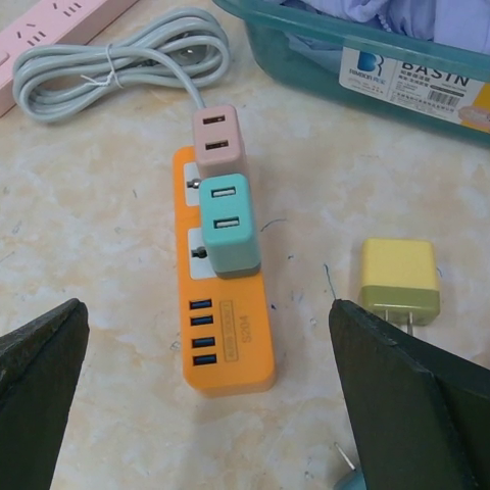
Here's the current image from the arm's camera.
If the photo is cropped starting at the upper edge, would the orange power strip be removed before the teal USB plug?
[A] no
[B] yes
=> A
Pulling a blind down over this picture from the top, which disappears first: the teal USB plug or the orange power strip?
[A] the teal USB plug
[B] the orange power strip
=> A
